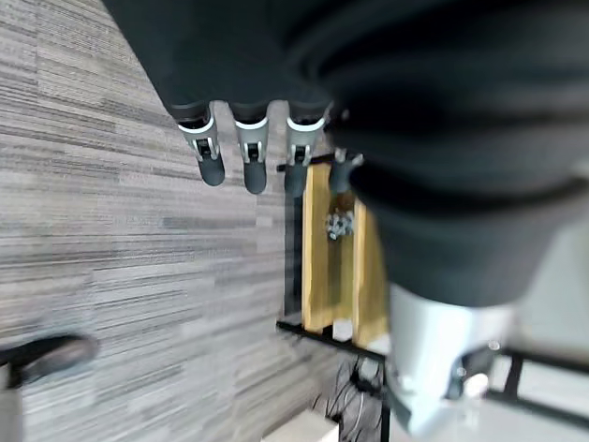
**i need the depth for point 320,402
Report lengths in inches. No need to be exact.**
About 45 inches.

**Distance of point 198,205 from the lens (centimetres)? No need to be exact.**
About 75 centimetres from the camera.

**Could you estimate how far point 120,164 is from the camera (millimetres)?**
About 613 millimetres from the camera.

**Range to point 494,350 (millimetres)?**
About 113 millimetres from the camera.

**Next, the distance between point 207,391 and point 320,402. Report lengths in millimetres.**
Somewhere around 576 millimetres.

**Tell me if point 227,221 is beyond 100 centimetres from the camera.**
Nope.

